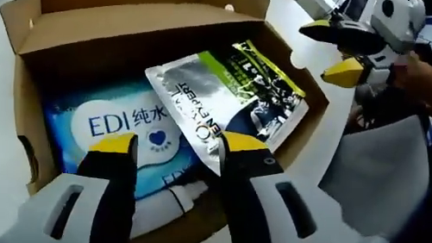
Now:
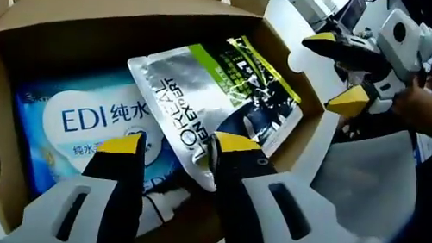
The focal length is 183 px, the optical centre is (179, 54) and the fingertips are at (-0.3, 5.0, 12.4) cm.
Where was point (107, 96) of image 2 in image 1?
[128, 103]
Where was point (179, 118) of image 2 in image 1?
[194, 116]
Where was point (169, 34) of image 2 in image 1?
[179, 44]
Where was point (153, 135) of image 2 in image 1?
[171, 134]
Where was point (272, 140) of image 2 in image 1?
[280, 132]
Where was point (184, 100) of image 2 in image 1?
[196, 101]
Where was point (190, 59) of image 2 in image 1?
[200, 65]
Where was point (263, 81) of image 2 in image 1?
[268, 80]
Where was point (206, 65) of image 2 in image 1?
[215, 70]
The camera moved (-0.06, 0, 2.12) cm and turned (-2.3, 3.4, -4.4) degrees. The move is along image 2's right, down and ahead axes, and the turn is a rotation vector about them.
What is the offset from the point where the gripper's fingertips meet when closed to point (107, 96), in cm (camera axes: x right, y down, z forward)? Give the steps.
In image 1: (128, 103)
Lens distortion: small
Corrected for the turn = (128, 103) rotated by (2.3, -3.4, 4.4) degrees = (113, 92)
Parallax in x = 113 − 107 = 6 px, too small to triangulate
Depth by eye ≈ 14.4 cm
Right of the camera ≈ -6.1 cm
Down from the camera ≈ 3.6 cm
Offset = (right, down, depth) − fingertips = (-6.1, 3.6, 14.4) − (-0.3, 5.0, 12.4) = (-5.8, -1.4, 2.0) cm
Between the fingers? no
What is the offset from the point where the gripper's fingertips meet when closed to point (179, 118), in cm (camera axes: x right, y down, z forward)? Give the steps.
In image 1: (194, 116)
Lens distortion: too large to triangulate
Depth by eye ≈ 12.6 cm
Right of the camera ≈ 0.0 cm
Down from the camera ≈ 4.6 cm
Offset = (right, down, depth) − fingertips = (0.0, 4.6, 12.6) − (-0.3, 5.0, 12.4) = (0.3, -0.4, 0.2) cm
Between the fingers? yes
